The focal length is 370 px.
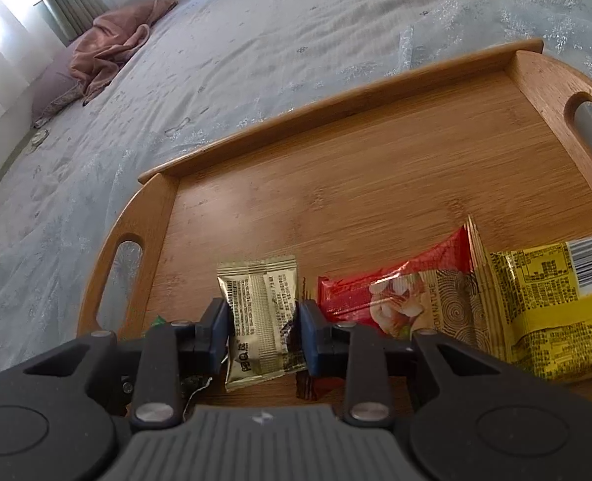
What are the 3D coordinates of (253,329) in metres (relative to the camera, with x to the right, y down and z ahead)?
(-0.016, 0.033, 0.135)

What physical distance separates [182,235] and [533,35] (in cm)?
35.5

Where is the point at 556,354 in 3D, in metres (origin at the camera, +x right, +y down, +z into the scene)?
(0.102, 0.045, 0.112)

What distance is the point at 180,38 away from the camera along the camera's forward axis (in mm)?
764

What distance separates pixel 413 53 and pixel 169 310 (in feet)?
0.948

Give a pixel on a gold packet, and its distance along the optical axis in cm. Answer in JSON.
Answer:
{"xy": [261, 321], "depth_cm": 13.7}

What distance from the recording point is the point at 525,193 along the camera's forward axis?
0.577 ft

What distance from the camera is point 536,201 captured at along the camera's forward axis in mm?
170

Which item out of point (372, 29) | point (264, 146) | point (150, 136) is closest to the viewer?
point (264, 146)

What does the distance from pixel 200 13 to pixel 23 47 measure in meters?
0.740

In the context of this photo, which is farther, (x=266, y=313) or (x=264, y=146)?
(x=264, y=146)

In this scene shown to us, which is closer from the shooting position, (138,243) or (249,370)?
(249,370)

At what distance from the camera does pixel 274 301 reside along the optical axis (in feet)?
0.466

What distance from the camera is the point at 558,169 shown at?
0.564 ft

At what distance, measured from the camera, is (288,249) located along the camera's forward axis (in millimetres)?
226

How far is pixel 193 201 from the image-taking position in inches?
11.74

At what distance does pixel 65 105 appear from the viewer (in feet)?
3.160

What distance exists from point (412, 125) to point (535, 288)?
5.86 inches

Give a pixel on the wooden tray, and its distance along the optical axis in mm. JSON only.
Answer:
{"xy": [367, 190], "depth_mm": 226}
